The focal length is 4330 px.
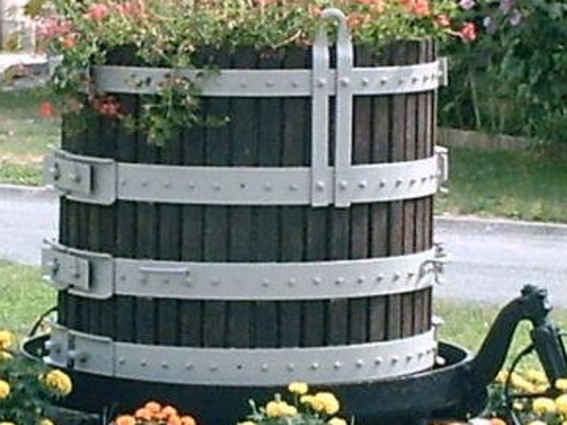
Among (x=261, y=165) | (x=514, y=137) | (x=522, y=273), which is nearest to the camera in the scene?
(x=261, y=165)

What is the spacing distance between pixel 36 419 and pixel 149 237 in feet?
2.44

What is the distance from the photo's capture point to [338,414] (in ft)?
49.2

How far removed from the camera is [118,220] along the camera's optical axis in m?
15.1

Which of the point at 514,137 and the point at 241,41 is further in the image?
the point at 514,137

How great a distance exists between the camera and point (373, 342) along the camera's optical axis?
602 inches

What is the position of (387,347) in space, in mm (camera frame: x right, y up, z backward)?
(367, -479, -15354)

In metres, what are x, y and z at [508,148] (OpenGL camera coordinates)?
(2.06, 0.59, -39.74)

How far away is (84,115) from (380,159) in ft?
3.50

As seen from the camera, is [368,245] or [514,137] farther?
[514,137]

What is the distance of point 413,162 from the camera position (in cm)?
1529

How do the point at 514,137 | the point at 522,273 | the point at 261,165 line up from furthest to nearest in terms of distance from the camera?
the point at 514,137
the point at 522,273
the point at 261,165

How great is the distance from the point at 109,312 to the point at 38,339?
1.38 meters

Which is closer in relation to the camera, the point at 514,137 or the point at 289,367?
the point at 289,367

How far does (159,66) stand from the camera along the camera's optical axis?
48.5 feet

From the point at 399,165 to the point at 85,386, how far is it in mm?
1416

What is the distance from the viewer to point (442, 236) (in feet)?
99.5

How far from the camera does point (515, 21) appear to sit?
1535 inches

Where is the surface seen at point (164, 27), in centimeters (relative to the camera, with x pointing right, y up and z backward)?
(-41, 64, -1503)

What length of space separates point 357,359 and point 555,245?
1442cm

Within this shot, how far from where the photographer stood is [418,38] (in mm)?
15415

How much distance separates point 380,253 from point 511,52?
79.8 feet

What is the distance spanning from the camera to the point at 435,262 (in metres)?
15.6
